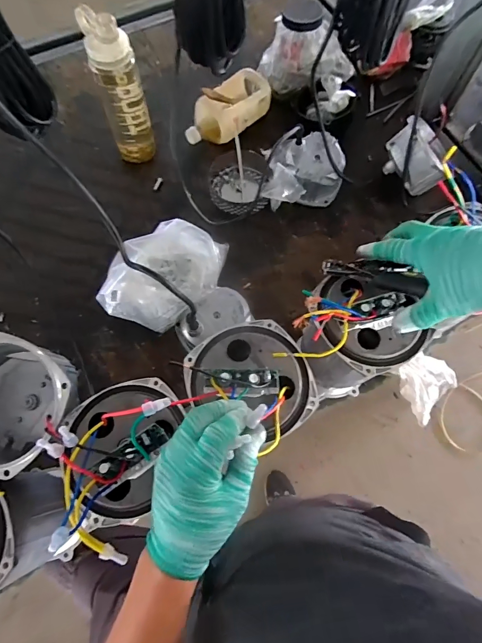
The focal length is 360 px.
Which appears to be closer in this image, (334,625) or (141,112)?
(334,625)

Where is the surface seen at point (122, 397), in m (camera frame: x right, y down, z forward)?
(-0.130, 0.083, 0.386)

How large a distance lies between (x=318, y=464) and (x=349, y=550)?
1099mm

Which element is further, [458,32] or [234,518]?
[458,32]

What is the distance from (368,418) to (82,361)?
1164 millimetres

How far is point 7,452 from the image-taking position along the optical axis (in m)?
0.418

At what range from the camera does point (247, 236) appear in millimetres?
703

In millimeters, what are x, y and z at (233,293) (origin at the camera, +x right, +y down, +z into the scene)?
(-12, -46, 604)

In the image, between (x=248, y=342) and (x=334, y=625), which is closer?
(x=334, y=625)

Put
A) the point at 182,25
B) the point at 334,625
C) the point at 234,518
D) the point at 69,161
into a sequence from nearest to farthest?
the point at 334,625 → the point at 234,518 → the point at 182,25 → the point at 69,161

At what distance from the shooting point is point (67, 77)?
872 millimetres

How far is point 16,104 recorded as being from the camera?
1.206 ft

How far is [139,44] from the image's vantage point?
931 millimetres

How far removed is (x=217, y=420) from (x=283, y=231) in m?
0.525

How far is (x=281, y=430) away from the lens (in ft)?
1.211

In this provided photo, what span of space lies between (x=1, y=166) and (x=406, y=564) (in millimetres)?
964

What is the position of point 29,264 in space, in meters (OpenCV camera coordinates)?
(-0.375, -0.101, 0.632)

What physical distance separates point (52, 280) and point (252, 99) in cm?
56.7

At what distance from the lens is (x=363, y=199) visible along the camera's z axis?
2.540ft

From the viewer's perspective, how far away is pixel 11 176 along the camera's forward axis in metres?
0.778

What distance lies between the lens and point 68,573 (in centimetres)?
58.4

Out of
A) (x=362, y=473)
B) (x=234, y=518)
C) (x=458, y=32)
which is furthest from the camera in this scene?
(x=362, y=473)

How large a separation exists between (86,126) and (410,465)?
153.6 centimetres
